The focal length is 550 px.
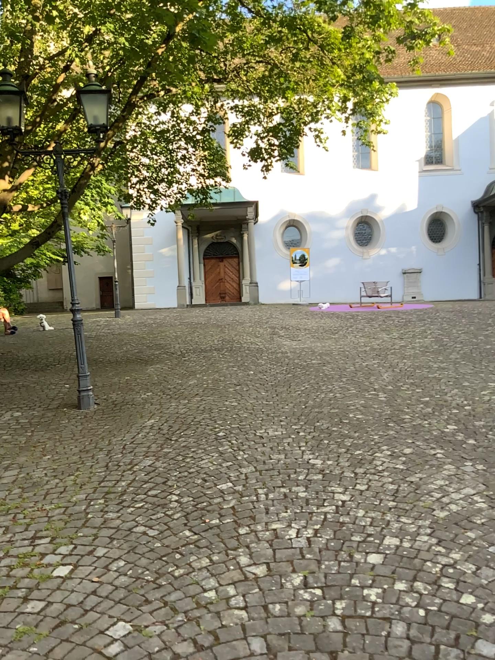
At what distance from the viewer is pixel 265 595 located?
2.21 m

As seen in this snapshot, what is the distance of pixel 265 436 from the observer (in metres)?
4.36

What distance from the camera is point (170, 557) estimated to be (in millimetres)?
2570

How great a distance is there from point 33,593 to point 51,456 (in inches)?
82.6

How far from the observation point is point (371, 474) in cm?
340

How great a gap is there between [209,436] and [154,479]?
93cm

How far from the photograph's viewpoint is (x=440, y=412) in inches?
183

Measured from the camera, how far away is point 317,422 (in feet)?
15.3

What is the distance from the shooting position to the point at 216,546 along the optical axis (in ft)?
8.62

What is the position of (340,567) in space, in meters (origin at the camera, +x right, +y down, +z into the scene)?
(0.41, 1.05, 2.37)

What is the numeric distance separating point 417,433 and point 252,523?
184 centimetres

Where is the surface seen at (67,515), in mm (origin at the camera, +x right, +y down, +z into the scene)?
(-1033, 1111, 3156)

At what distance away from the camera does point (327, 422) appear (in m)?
4.63

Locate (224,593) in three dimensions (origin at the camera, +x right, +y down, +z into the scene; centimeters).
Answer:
(-9, 111, 224)

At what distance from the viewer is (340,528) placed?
2717 mm

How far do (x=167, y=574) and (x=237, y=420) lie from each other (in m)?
2.48
